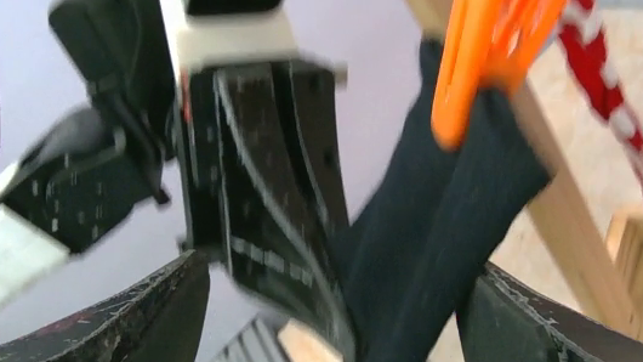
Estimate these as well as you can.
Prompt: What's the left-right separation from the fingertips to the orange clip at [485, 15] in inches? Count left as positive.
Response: -1.5

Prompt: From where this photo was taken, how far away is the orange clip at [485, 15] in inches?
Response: 4.9

